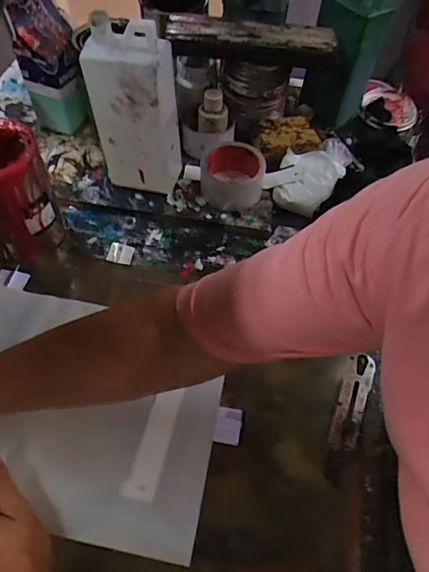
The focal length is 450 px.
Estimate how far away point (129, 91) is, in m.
0.560
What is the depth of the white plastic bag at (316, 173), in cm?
65.2
